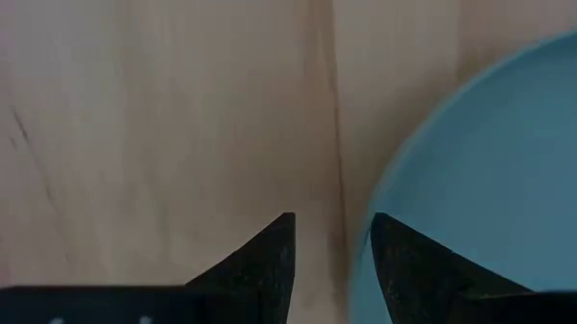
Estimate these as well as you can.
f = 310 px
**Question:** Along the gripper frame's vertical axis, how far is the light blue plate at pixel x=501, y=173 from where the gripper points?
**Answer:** 0.5 inches up

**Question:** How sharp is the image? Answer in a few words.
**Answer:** Rather blurry and soft

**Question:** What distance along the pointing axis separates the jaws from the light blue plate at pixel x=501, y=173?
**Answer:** around 0.9 inches

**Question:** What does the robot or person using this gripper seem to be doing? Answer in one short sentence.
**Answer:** The open gripper seems to be reaching for, or working at, the edge of a light blue plate.

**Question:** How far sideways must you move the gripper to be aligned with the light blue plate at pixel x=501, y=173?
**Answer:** 2.7 inches to the right

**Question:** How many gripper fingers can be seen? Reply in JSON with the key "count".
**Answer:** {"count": 2}

